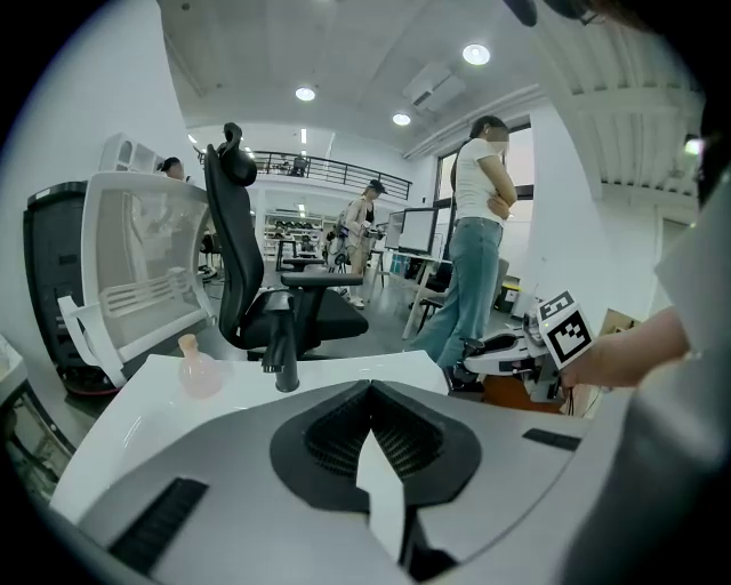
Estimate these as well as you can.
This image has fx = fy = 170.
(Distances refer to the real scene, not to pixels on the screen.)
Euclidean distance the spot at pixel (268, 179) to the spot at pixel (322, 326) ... 19.4 ft.
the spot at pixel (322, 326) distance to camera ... 1.9 ft.
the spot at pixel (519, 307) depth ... 9.7 ft.
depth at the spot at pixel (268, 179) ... 13.9 ft.
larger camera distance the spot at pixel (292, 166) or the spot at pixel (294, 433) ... The spot at pixel (292, 166).
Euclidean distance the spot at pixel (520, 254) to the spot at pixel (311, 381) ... 15.1 ft.
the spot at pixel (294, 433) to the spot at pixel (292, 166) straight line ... 21.3 ft.
